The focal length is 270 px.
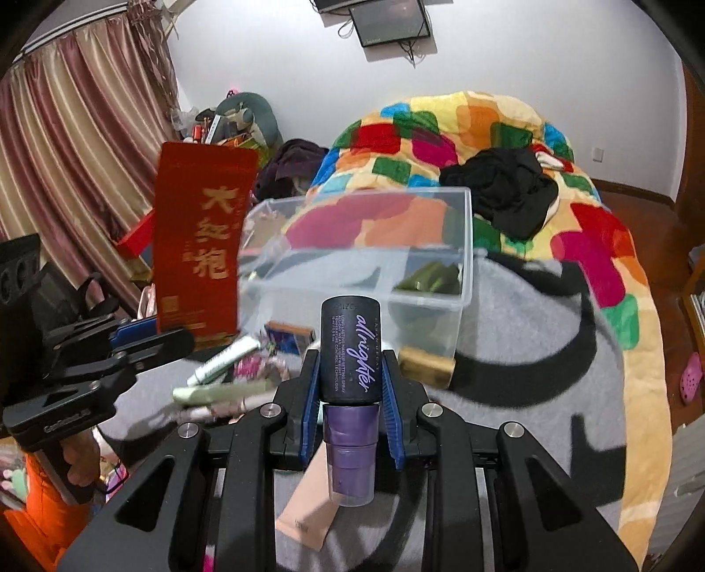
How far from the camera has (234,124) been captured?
4.962 feet

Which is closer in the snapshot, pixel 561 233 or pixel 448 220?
pixel 448 220

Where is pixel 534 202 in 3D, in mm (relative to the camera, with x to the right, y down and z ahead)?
(416, -200, 474)

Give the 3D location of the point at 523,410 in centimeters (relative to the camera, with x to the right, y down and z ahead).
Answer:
(12.0, 8.1, 14.4)

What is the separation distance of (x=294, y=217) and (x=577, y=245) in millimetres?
487

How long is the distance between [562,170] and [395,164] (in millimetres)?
481

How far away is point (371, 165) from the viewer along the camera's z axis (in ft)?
2.234

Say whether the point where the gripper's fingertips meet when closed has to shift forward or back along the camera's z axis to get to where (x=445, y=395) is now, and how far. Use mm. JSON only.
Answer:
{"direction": "forward", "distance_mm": 43}

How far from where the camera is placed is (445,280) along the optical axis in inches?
7.53

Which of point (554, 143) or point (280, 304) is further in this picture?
point (554, 143)

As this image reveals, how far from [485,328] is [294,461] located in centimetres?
19.1

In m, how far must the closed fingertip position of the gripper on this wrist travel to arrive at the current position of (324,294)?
0.059

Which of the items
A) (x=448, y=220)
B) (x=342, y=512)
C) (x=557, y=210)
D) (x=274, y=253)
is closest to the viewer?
(x=342, y=512)

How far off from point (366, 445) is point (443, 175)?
0.703 meters

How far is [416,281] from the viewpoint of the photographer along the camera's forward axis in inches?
7.61

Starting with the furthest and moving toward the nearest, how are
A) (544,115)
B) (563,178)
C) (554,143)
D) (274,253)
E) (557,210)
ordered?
(544,115), (554,143), (563,178), (557,210), (274,253)

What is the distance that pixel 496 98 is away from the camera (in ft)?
1.933

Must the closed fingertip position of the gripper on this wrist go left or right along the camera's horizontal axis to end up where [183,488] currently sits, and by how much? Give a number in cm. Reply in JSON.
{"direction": "left", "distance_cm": 4.0}

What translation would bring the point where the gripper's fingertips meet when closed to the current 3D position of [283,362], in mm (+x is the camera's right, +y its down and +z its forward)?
(-55, 24, 95)

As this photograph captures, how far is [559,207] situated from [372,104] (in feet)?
4.614

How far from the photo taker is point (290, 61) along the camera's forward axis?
1.250 meters

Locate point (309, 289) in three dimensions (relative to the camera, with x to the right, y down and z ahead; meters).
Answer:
(-0.024, -0.002, 0.178)

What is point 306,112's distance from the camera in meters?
1.531

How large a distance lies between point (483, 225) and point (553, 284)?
0.327 metres

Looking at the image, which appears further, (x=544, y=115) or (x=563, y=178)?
(x=544, y=115)

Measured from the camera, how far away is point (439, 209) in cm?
26.2

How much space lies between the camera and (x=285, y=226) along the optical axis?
1.169 ft
